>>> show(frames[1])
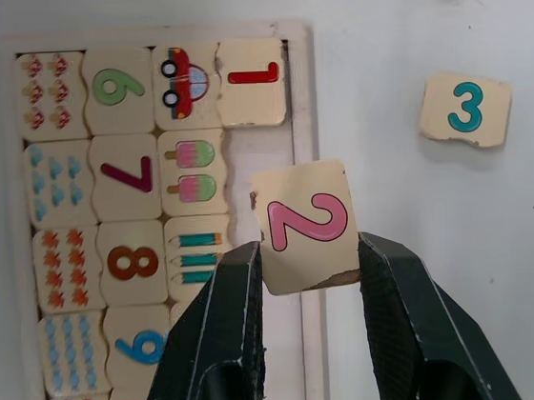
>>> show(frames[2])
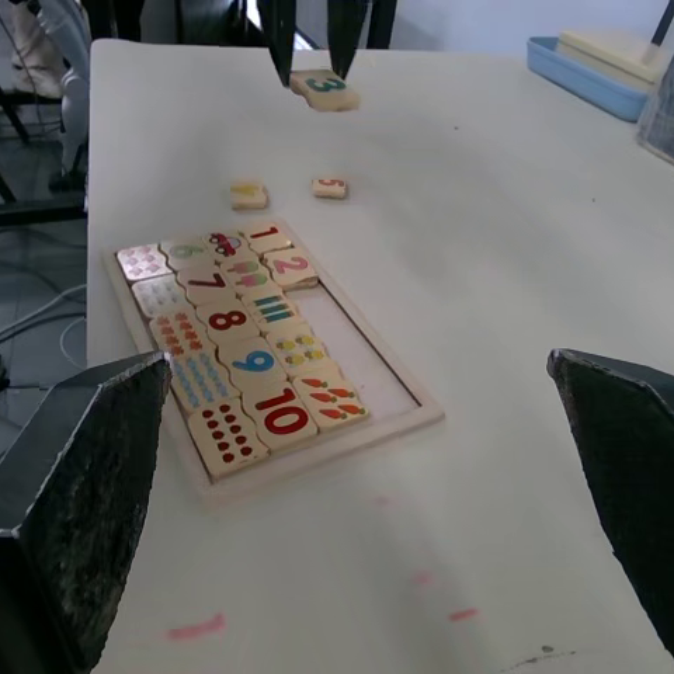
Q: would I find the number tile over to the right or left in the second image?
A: Left
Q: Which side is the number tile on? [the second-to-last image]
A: Right
